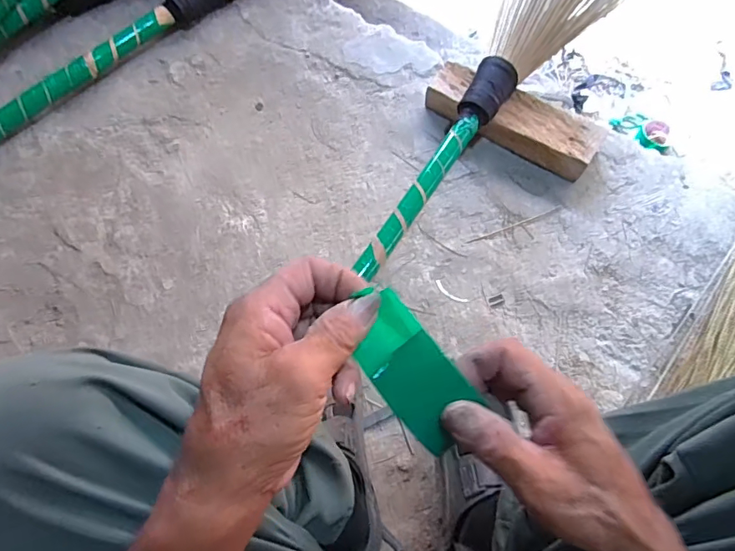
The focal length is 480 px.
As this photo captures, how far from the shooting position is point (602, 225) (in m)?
0.814

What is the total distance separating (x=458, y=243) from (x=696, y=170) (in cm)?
87.2

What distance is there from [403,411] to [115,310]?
651mm

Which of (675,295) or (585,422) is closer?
(585,422)

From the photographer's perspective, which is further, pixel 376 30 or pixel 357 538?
pixel 376 30

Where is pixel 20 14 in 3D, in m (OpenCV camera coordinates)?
(-0.668, -0.503, 0.927)

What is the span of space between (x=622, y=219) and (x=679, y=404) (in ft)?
1.612

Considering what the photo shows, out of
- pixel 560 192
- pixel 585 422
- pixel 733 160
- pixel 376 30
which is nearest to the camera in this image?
pixel 585 422

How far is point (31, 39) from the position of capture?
101.6 cm

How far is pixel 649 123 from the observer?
1283 millimetres

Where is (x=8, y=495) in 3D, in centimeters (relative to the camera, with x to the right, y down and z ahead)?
(-18.3, 11.3, 24.6)

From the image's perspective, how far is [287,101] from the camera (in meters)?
0.934

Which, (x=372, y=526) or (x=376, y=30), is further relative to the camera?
(x=376, y=30)

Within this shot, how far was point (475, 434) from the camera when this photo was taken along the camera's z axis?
0.873ft

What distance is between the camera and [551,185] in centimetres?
84.9

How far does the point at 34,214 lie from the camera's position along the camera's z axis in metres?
0.846

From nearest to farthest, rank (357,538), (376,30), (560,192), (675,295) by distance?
1. (357,538)
2. (675,295)
3. (560,192)
4. (376,30)

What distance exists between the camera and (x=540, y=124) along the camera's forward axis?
0.833 meters

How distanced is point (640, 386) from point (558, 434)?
559mm

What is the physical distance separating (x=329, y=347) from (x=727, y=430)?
0.869 feet

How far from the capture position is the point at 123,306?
2.547 ft

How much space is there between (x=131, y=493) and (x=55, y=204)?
0.759m

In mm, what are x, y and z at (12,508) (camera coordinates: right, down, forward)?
(-185, 121, 250)
